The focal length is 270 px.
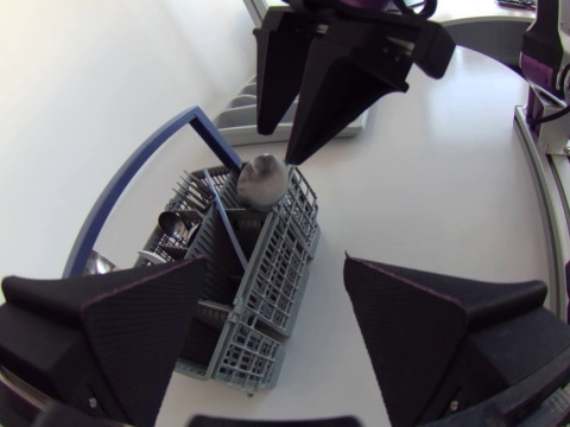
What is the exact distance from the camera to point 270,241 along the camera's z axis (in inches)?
8.72

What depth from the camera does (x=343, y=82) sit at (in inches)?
4.93

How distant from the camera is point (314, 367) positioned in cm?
24.3

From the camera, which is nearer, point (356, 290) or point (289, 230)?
point (356, 290)

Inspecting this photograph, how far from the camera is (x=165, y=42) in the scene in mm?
699

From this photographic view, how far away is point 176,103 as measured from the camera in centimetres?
78.7

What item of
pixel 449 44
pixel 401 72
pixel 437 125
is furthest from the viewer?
pixel 437 125

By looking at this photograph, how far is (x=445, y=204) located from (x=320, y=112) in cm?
24.8

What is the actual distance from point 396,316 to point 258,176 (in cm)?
13.7

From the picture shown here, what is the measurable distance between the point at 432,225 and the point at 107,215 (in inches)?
12.85

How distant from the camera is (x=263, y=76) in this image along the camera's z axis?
6.73 inches

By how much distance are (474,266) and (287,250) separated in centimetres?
20.4

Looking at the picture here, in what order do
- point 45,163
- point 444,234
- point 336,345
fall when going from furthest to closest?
point 45,163 > point 444,234 > point 336,345

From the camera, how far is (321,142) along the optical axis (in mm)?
151

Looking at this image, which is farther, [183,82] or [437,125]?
[183,82]

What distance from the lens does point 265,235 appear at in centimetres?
22.0

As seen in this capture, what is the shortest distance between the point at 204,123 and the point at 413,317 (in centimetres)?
24.5

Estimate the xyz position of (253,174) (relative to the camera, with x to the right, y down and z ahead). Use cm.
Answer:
(-2.2, -2.6, 18.2)

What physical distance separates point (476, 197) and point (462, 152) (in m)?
0.088

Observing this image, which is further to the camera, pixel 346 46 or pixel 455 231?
pixel 455 231

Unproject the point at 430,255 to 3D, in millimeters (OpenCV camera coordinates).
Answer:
(162, 49, 267)

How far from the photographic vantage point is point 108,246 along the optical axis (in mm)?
540

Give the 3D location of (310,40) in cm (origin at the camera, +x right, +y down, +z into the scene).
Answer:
(2.0, -12.3, 16.3)
